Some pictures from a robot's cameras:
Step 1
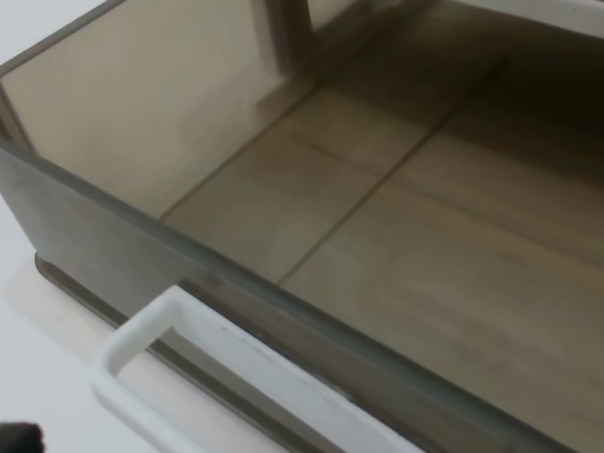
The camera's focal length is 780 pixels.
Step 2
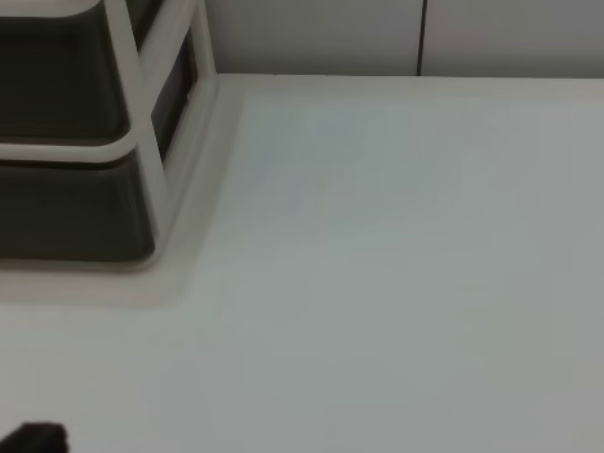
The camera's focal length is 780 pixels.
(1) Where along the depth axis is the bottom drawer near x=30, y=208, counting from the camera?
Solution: about 45.9 centimeters
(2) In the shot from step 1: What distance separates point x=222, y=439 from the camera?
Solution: about 26.9 centimeters
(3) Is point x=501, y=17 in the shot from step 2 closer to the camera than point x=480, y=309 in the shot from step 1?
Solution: no
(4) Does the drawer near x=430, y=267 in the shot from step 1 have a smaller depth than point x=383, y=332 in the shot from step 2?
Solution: yes
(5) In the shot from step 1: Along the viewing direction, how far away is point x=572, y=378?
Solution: about 27.1 centimeters
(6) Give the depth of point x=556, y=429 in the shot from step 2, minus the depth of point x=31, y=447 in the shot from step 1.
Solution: 30.9 centimeters
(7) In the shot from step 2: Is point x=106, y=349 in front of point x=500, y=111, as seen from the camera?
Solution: yes
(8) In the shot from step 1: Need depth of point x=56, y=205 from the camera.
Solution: about 26.2 centimeters
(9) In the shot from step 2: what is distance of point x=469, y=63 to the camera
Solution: about 66.6 centimeters
